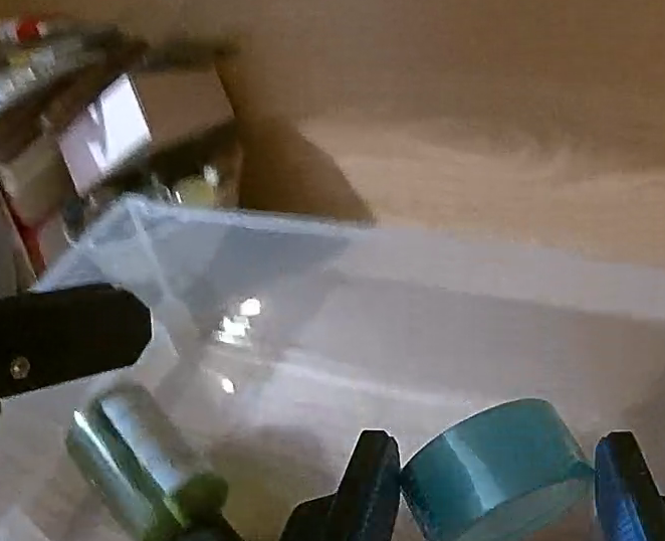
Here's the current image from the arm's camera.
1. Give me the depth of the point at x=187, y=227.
Looks like 26.7 cm.
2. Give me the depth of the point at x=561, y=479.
Looks like 10.4 cm.
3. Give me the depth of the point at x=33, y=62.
Looks like 32.1 cm.
